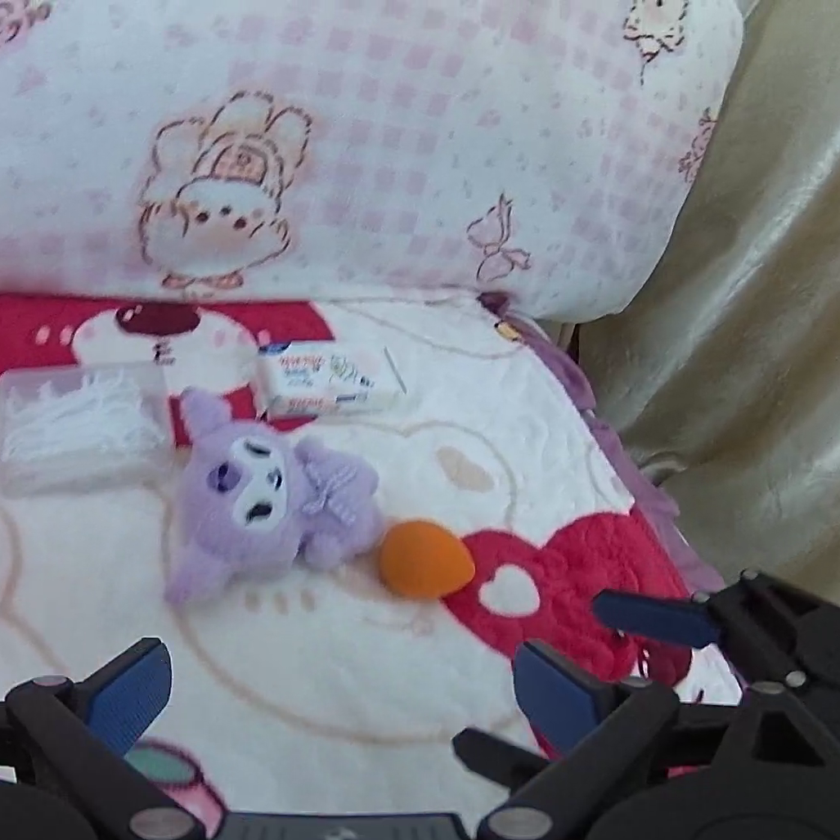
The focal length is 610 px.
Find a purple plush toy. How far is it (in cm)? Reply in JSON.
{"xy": [260, 504], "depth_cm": 27.6}
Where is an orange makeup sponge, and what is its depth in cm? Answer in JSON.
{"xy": [424, 559], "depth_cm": 30.1}
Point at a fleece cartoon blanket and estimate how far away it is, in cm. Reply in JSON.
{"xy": [320, 692], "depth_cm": 27.2}
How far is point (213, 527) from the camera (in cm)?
26.8
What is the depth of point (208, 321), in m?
0.373
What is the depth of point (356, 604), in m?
0.302
